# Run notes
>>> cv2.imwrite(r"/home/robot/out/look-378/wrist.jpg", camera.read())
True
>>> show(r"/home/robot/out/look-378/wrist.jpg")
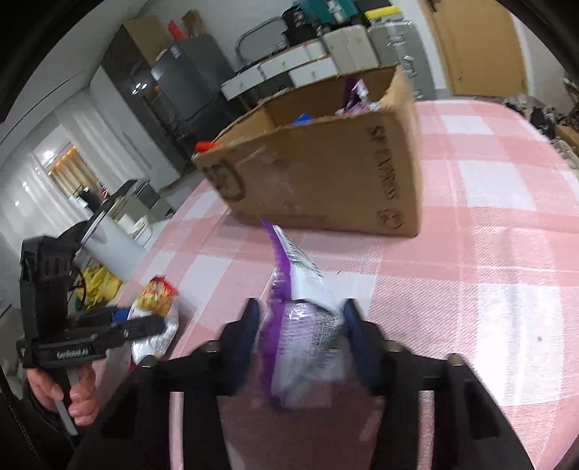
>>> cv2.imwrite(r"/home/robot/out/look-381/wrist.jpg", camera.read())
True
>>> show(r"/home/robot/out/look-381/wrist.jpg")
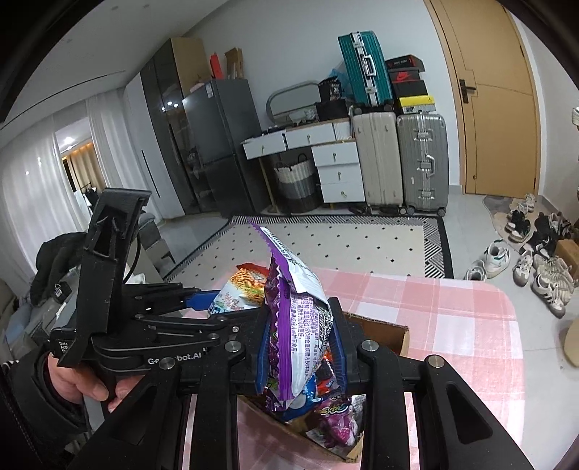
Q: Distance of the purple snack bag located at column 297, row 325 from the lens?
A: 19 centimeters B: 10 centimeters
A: B
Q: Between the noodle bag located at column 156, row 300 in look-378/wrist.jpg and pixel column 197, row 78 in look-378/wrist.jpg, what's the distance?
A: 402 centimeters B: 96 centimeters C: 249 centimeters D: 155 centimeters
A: C
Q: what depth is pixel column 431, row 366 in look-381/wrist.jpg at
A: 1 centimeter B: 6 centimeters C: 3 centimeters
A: B
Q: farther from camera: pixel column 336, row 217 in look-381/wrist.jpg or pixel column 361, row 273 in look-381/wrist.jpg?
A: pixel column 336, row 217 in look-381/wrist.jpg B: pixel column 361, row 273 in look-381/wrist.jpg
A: A
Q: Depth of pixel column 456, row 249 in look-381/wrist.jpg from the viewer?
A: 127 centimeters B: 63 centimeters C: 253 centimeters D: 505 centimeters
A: A
